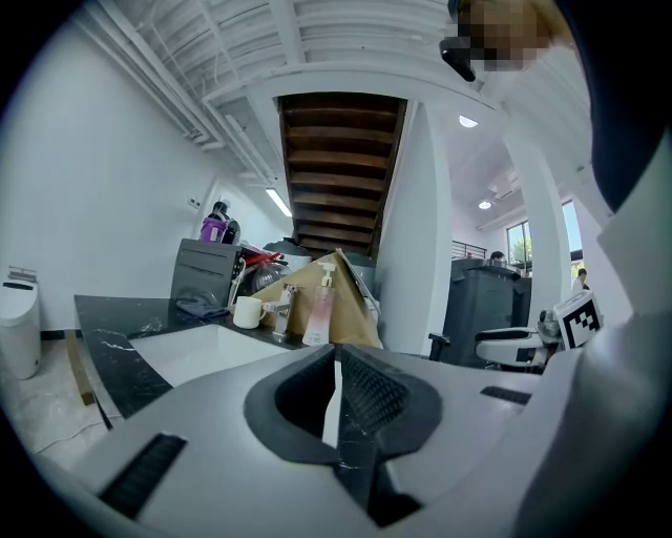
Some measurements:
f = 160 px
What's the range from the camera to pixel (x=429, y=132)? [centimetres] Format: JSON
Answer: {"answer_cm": 81.8}
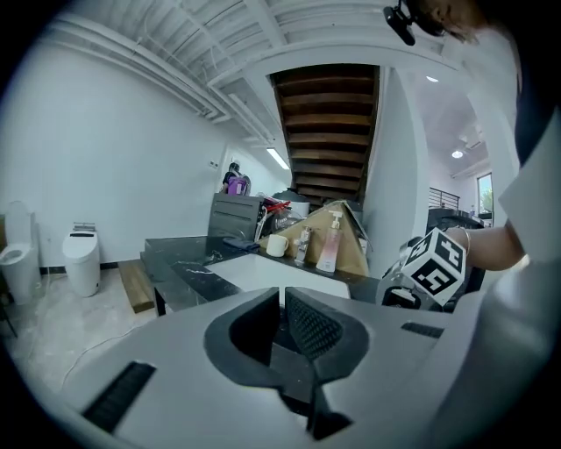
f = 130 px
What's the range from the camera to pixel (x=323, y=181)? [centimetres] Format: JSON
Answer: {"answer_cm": 229.0}
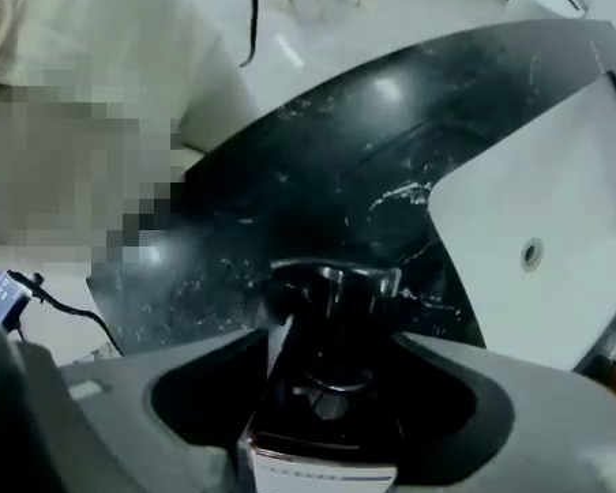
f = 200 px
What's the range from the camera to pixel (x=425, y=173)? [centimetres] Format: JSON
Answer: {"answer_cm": 10.6}
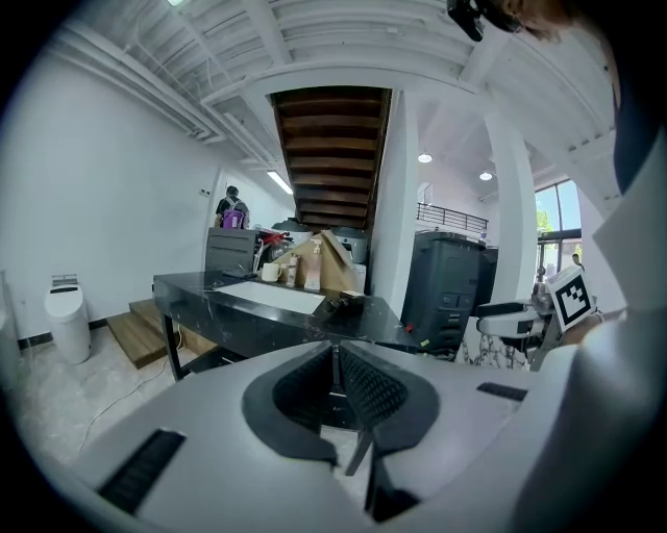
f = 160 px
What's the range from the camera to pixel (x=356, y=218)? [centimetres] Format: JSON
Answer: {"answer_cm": 267.0}
